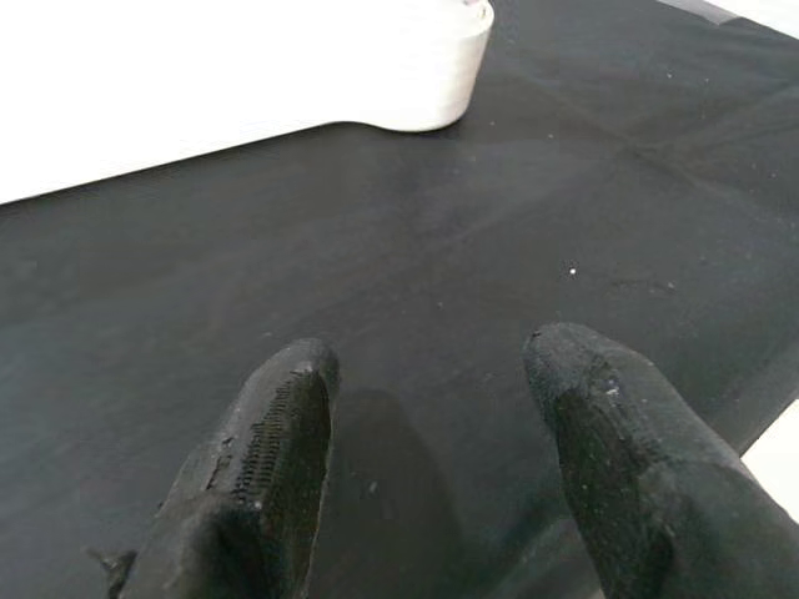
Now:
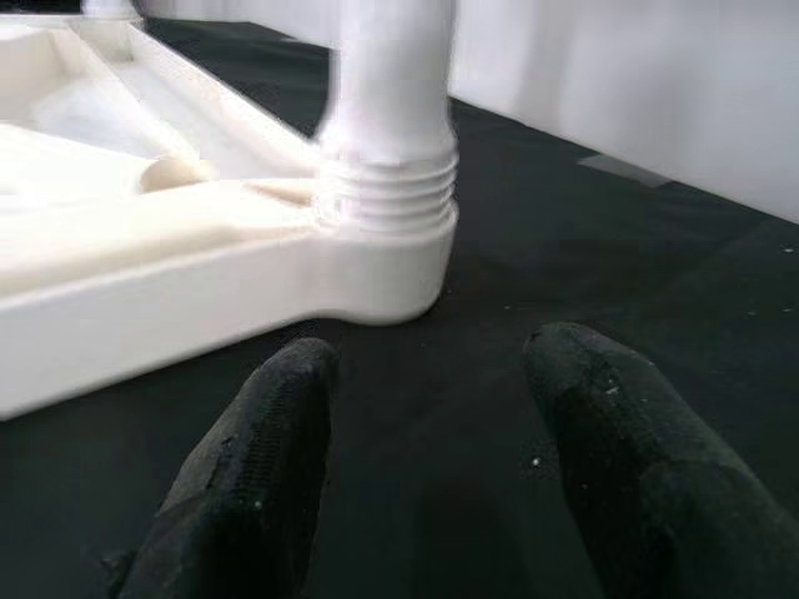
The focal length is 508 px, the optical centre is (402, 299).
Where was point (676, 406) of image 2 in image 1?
on the gripper
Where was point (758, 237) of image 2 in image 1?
out of view
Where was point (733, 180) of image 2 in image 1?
out of view
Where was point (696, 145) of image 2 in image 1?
out of view
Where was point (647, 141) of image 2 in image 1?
out of view
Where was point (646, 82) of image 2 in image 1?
out of view
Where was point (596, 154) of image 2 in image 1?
out of view
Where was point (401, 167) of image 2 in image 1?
out of view
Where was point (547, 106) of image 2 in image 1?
out of view
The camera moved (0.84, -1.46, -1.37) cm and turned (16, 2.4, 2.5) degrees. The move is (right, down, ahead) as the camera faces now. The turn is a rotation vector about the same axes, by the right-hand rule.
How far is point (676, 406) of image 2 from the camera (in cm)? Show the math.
Match in image 1: it moves with the camera, so can't triangulate
Depth ≈ 6.7 cm
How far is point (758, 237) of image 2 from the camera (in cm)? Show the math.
Match in image 1: out of view, so can't triangulate
Depth ≈ 33.1 cm
